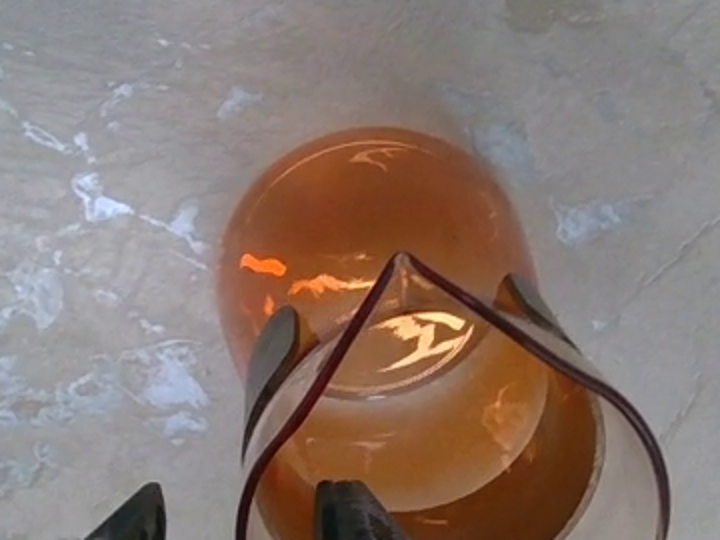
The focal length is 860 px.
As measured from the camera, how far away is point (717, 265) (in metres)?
0.271

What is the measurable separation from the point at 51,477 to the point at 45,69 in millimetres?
130

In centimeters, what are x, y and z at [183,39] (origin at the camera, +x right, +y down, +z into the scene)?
(-4.8, -6.1, 23.3)

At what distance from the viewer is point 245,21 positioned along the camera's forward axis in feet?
0.765

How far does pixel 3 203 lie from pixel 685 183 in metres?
0.198

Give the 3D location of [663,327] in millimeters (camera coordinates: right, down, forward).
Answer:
(95, 18, 276)

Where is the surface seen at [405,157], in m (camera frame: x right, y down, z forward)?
(0.012, -0.031, 0.248)

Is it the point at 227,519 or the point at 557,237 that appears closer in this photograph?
the point at 557,237

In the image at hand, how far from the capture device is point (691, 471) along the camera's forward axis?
0.968ft

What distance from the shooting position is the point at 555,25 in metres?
0.242

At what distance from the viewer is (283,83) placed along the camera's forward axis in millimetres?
239

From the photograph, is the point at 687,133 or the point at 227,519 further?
the point at 227,519

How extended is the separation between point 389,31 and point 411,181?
4.1cm

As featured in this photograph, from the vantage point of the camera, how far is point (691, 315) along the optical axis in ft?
0.904

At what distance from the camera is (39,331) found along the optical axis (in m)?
0.255

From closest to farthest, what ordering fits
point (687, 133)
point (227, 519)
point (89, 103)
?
point (89, 103) < point (687, 133) < point (227, 519)

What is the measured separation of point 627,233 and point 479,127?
57mm

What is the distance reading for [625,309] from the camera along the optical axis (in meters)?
0.272

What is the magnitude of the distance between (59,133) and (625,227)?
16.6 centimetres

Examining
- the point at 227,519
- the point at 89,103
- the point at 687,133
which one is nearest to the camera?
the point at 89,103

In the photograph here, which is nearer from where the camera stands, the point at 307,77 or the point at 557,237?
the point at 307,77

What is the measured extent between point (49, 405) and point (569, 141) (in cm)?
17.6

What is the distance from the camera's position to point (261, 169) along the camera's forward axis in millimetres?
246
